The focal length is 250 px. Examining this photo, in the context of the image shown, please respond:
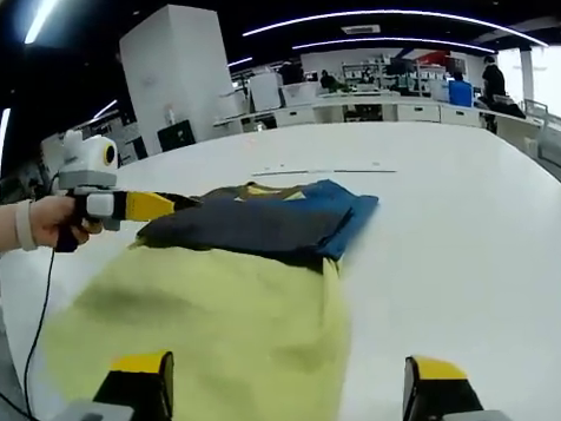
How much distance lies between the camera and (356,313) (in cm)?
17.2

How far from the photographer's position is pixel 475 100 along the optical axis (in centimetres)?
169.3

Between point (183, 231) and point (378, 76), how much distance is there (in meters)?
6.060

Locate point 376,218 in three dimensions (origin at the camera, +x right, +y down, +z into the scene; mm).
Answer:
(116, 8, 284)

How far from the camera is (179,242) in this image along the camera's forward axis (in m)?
0.317

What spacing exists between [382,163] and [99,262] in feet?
1.794

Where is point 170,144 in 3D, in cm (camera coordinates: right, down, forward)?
(-122.5, -76.6, 252.4)

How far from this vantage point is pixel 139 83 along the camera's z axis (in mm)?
2462

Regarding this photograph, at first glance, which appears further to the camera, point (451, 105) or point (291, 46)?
point (291, 46)

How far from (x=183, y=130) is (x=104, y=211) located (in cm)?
259.1

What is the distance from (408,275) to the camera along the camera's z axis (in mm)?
193

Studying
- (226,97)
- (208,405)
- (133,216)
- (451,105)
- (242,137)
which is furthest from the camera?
(226,97)

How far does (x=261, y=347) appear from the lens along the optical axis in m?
0.157

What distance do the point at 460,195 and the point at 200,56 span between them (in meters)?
3.191

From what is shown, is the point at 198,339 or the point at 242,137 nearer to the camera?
the point at 198,339

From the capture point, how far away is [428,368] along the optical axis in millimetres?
71

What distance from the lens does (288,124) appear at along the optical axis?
2296mm

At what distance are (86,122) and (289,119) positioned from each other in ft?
17.822

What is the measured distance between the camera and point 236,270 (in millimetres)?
243

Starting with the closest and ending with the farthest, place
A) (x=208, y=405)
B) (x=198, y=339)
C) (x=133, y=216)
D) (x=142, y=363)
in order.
(x=142, y=363), (x=208, y=405), (x=198, y=339), (x=133, y=216)

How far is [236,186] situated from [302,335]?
338 millimetres

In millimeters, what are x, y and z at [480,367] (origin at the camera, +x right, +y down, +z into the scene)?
(133, 98, 98)

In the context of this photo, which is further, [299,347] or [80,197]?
[80,197]
